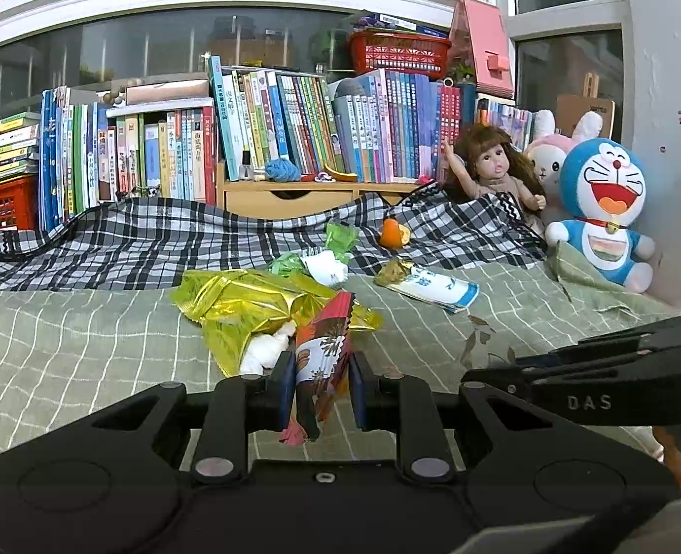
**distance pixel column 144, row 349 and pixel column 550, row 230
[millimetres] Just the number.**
561

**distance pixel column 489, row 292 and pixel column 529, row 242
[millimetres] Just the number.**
229

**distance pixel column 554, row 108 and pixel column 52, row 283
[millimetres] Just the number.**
1032

